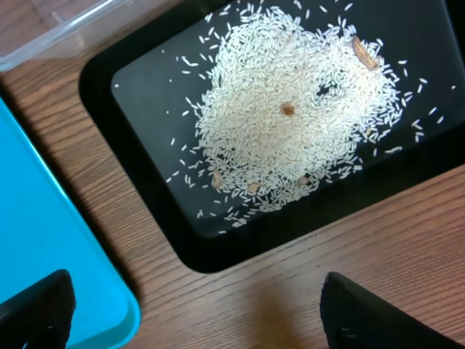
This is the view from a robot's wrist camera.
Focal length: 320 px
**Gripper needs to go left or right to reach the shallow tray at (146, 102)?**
Left

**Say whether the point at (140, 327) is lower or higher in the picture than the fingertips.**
Lower

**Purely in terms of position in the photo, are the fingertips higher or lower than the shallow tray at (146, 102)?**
Lower

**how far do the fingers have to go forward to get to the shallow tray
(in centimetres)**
18.7 cm

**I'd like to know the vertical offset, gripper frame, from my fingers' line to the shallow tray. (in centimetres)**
1.7 cm up

